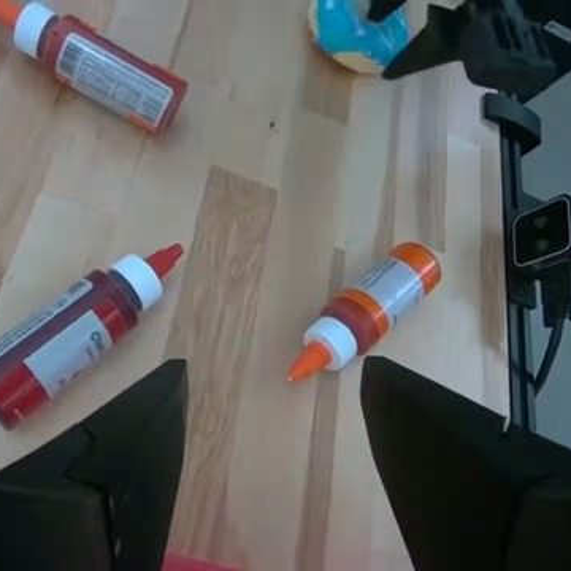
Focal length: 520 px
An arm moving in from the image's left side grabs the first object it reaches horizontally. Which is it, the small orange-capped bottle at pixel (364, 311) or the red sauce bottle at pixel (18, 373)? -> The red sauce bottle
To tow the red sauce bottle at pixel (18, 373) further from the centre of the photo, which side of it should the rope be tied to, left or right? -> Left
